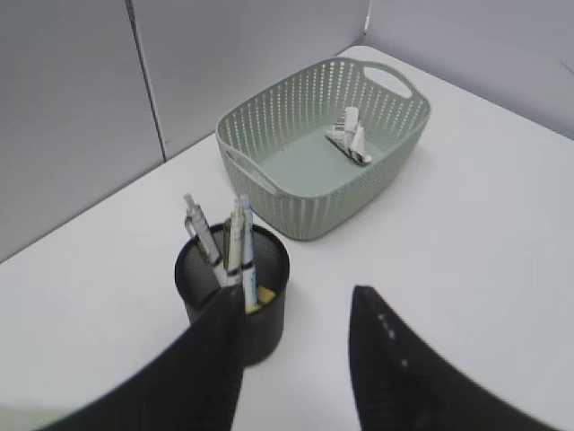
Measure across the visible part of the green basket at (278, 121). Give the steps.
Physical size ≈ 17.0 cm
Edges: (285, 79), (370, 201)
Size in the image = √((370 − 285)² + (201 − 79)²) = 149 px
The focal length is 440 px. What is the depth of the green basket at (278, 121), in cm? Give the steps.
Depth = focal length × physical size ÷ size in the image = 440 × 17.0 ÷ 149 = 50.2 cm
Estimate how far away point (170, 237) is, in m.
0.450
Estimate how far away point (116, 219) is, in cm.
46.3
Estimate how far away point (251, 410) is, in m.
0.349
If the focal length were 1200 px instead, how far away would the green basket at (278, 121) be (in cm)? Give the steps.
Depth = focal length × physical size ÷ size in the image = 1200 × 17.0 ÷ 149 = 136.9 cm
